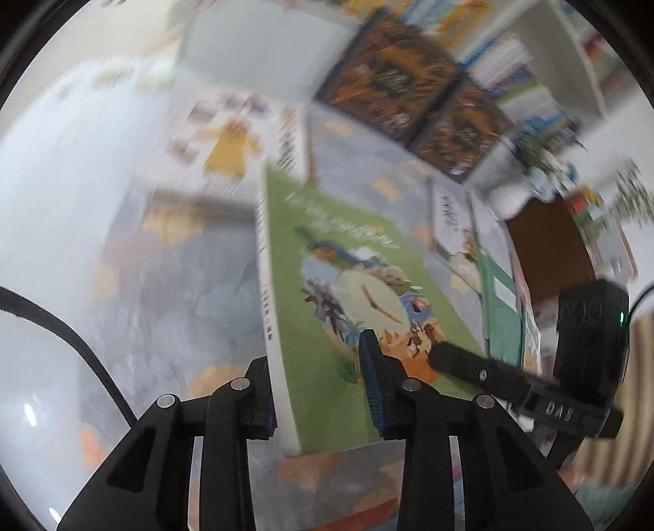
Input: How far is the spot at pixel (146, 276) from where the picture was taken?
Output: 154 mm
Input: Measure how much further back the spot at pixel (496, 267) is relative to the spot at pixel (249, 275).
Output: 218 mm
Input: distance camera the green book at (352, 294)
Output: 143 mm
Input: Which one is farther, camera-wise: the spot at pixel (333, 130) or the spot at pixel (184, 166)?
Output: the spot at pixel (333, 130)
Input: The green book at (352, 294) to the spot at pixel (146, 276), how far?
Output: 152 mm
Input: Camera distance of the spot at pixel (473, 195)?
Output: 556 mm
